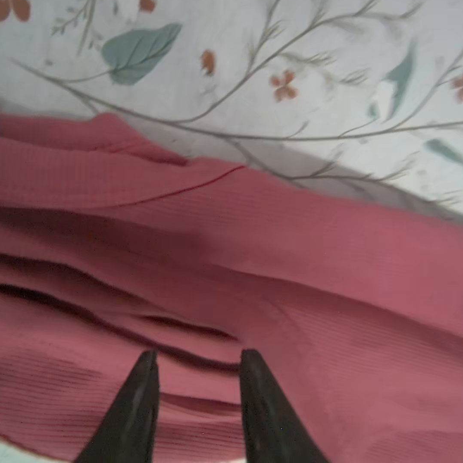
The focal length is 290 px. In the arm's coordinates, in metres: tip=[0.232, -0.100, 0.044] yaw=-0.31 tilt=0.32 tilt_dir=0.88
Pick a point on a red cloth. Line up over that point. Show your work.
Red cloth: pixel (443, 343)
Where the gripper would land: (192, 321)
Error right in the picture ≈ 0.124 m
Error up in the picture ≈ -0.022 m
Picture right, in the arm's axes = (cos(yaw), sin(yaw)) = (cos(-0.31), sin(-0.31)) = (0.952, -0.305)
Picture up, in the arm's axes = (-sin(yaw), cos(yaw)) = (0.305, 0.952)
Move = error right × picture right + error up × picture up = 0.124 × (0.952, -0.305) + (-0.022) × (0.305, 0.952) = (0.111, -0.059) m
Target = tip + move = (0.232, -0.100) + (0.111, -0.059) = (0.343, -0.159) m
Length of the move = √(0.111² + (-0.059)²) = 0.126 m
Already lined up (within 0.02 m)? 0.126 ≥ 0.02, so no
